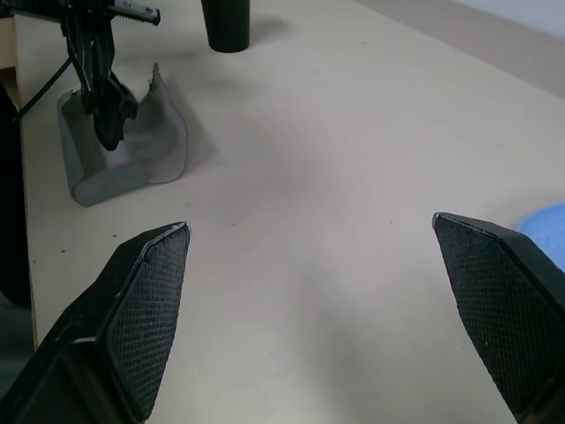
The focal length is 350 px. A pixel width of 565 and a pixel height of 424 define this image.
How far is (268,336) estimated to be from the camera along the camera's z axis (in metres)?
0.21

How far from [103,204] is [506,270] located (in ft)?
0.97

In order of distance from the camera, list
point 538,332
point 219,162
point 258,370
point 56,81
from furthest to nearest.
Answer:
point 56,81, point 219,162, point 258,370, point 538,332

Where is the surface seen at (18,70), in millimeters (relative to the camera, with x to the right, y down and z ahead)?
(-340, -182, 445)

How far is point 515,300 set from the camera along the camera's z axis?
67mm

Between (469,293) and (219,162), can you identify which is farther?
(219,162)

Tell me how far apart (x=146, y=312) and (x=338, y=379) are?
15.8 cm

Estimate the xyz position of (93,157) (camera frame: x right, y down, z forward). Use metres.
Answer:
(-0.154, -0.043, 0.283)

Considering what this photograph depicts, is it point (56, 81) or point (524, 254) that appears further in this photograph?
point (56, 81)

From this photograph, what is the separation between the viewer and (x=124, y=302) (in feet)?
0.20

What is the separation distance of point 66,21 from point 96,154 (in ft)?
0.37

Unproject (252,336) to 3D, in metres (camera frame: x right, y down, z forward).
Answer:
(-0.017, 0.077, 0.214)

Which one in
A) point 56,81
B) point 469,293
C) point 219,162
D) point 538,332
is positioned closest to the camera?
point 538,332

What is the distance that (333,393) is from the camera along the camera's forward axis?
0.19 meters

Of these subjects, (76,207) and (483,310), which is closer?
(483,310)

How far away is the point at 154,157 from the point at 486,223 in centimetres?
30.1

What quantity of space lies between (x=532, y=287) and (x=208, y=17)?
502 millimetres

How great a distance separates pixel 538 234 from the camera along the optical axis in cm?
25.2

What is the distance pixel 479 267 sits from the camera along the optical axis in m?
0.08

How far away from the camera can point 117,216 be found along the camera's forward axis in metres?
0.28

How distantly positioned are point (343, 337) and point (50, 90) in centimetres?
43.4

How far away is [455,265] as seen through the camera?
9.0 cm

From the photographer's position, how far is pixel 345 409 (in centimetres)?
18.5
